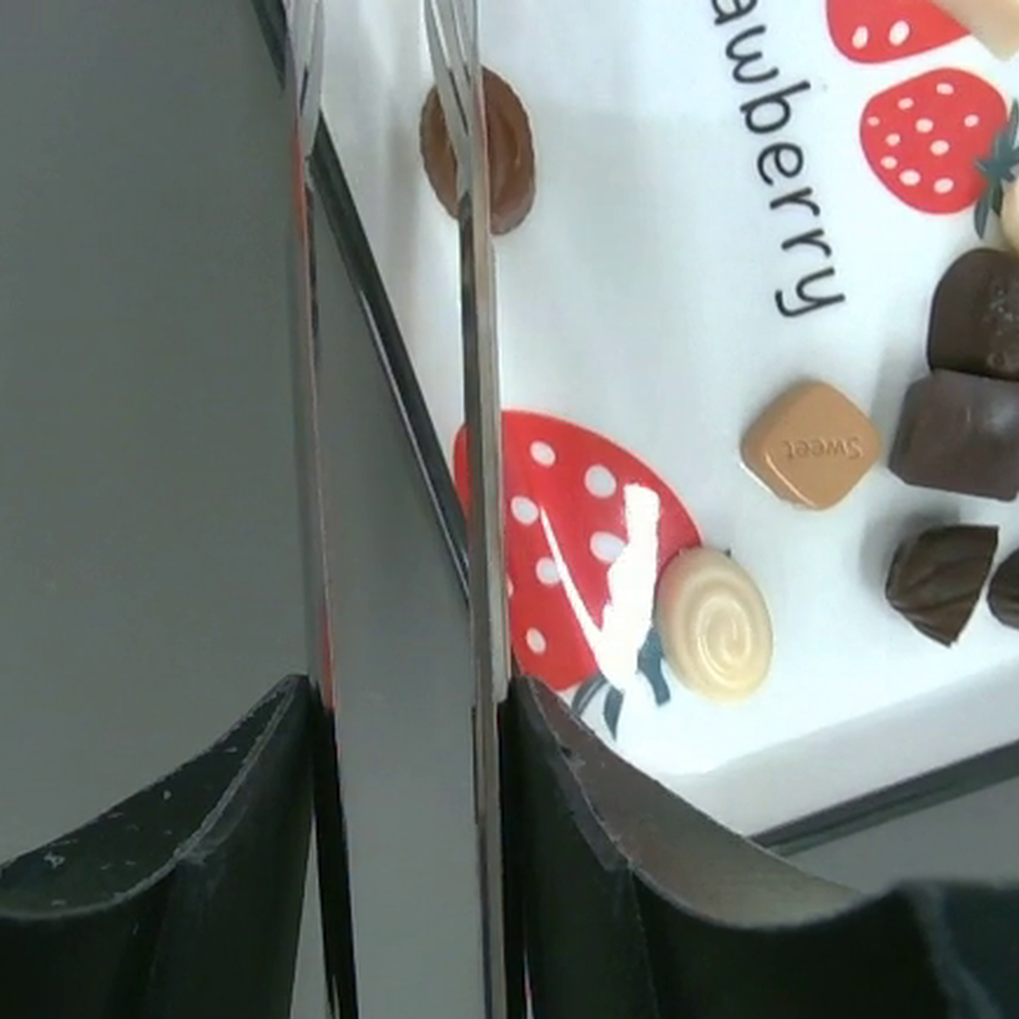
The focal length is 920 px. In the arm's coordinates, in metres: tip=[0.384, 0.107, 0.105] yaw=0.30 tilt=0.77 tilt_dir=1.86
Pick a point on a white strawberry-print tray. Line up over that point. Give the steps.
White strawberry-print tray: pixel (760, 193)
Going straight down, the gripper lands at: (412, 617)
Error right in the image ≈ 0.082 m
Error up in the image ≈ 0.101 m
Image right, in the arm's axes = (cos(yaw), sin(yaw)) = (cos(0.30), sin(0.30)) = (0.955, 0.296)
Image up, in the arm's axes = (-sin(yaw), cos(yaw)) = (-0.296, 0.955)
Move = error right * image right + error up * image up = 0.082 * (0.955, 0.296) + 0.101 * (-0.296, 0.955) = (0.048, 0.121) m
Goal = tip + move = (0.384, 0.107) + (0.048, 0.121) = (0.432, 0.228) m
Distance to move = sqrt(0.048^2 + 0.121^2) = 0.130 m
Already lined up (within 0.02 m)? 0.130 >= 0.02, so no
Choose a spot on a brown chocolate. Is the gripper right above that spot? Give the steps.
Brown chocolate: pixel (938, 575)
Going straight down, the gripper lands at: (412, 617)
Error right in the image ≈ 0.121 m
Error up in the image ≈ 0.013 m
Image right, in the arm's axes = (cos(yaw), sin(yaw)) = (cos(0.30), sin(0.30)) = (0.955, 0.296)
Image up, in the arm's axes = (-sin(yaw), cos(yaw)) = (-0.296, 0.955)
Move = error right * image right + error up * image up = 0.121 * (0.955, 0.296) + 0.013 * (-0.296, 0.955) = (0.112, 0.048) m
Goal = tip + move = (0.384, 0.107) + (0.112, 0.048) = (0.496, 0.155) m
Distance to move = sqrt(0.112^2 + 0.048^2) = 0.122 m
Lined up (within 0.02 m)? 0.122 >= 0.02, so no
